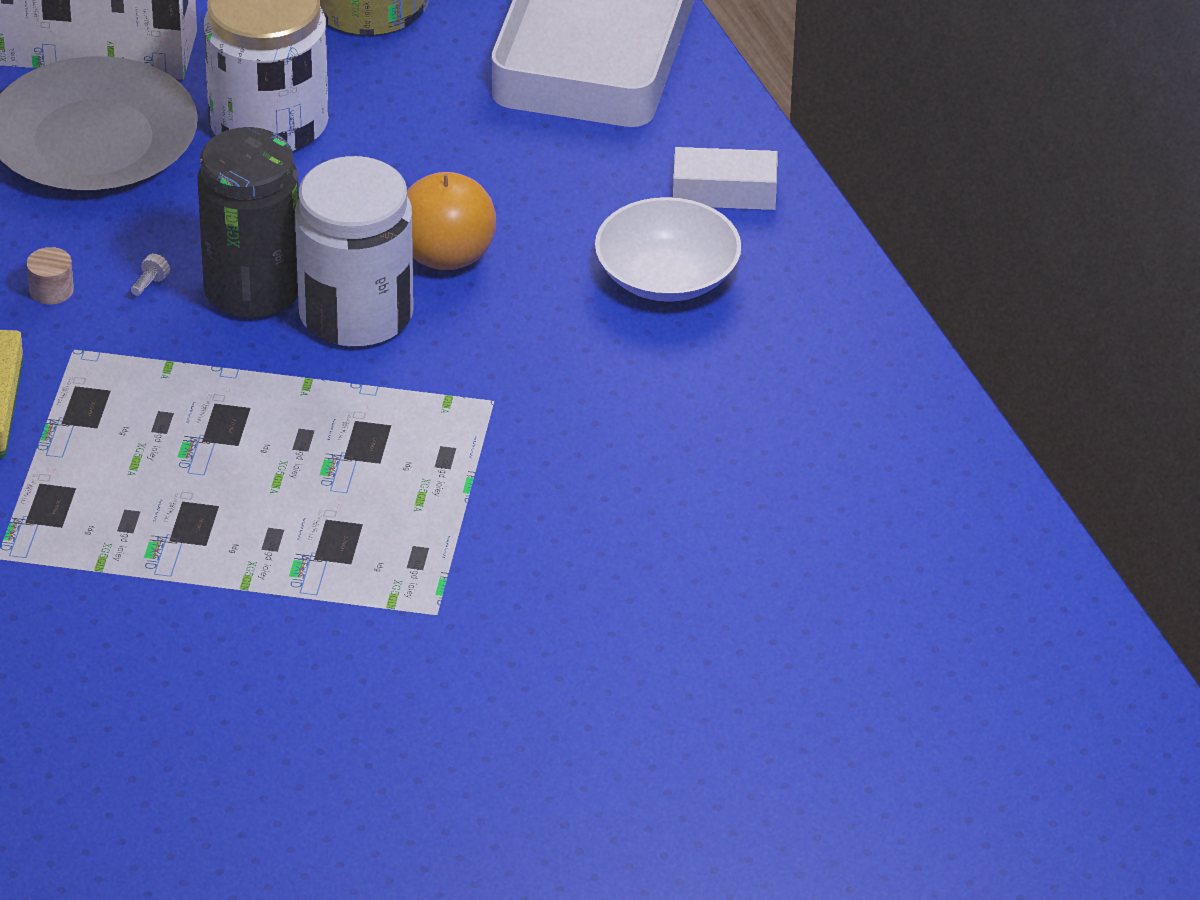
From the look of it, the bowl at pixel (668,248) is 3.36m from the camera.
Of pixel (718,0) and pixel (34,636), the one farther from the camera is pixel (718,0).
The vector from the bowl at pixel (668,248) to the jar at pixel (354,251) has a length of 0.26m.
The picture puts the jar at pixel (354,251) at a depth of 3.21m.
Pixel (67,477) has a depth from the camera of 3.18m.
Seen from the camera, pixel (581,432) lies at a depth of 3.22m.
